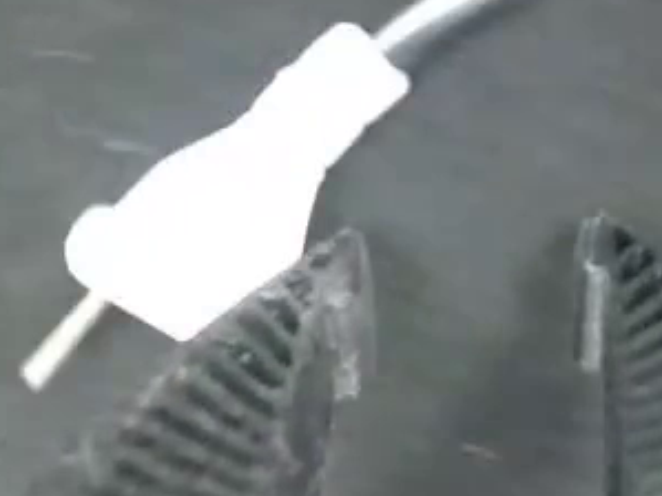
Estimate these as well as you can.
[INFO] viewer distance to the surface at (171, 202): 0.119 meters
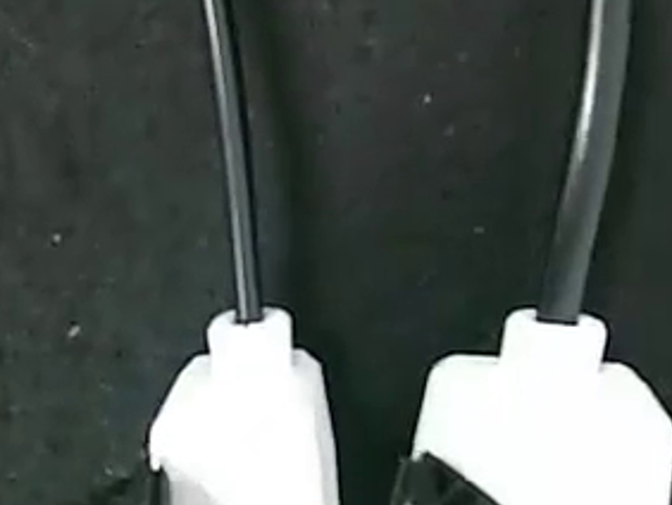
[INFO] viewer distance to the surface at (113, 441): 0.142 meters
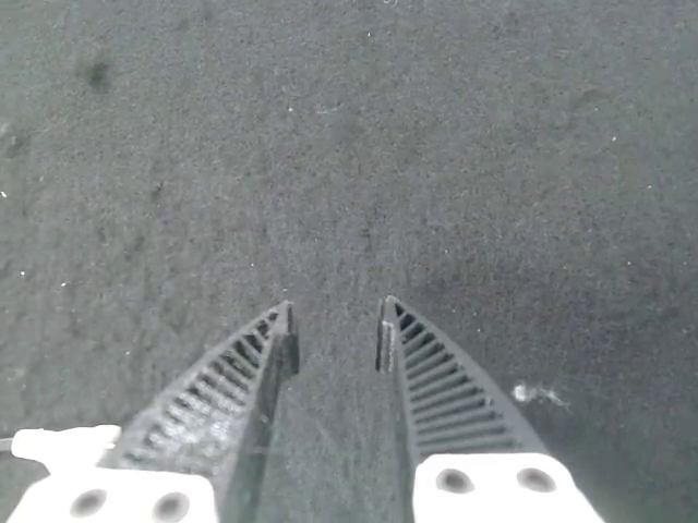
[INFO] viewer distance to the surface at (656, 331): 0.147 meters
